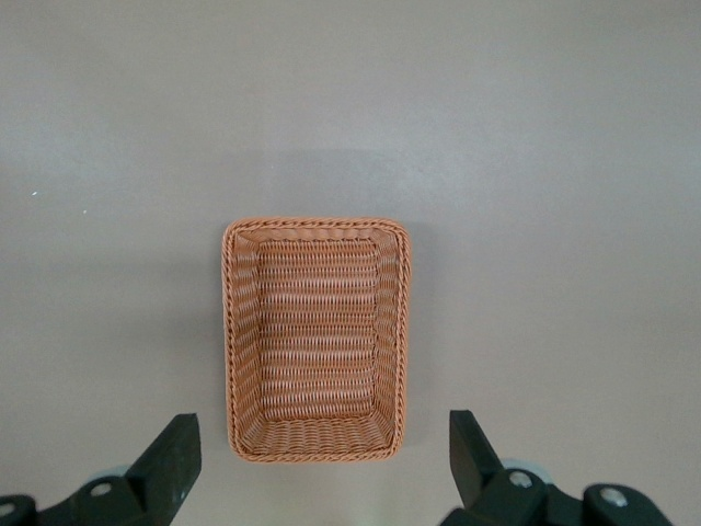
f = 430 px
The basket @ x=319, y=339 has a depth from the camera of 62.5 cm.
The surface at x=664, y=367 has a depth from the camera of 65.2 cm.
The surface at x=246, y=395 has a depth from the camera of 59.9 cm.
The surface at x=665, y=110 has a depth from the camera of 59.9 cm.
The surface at x=129, y=501 has a depth from the camera of 9.9 cm.
The surface at x=547, y=73 has a depth from the camera of 58.7 cm.
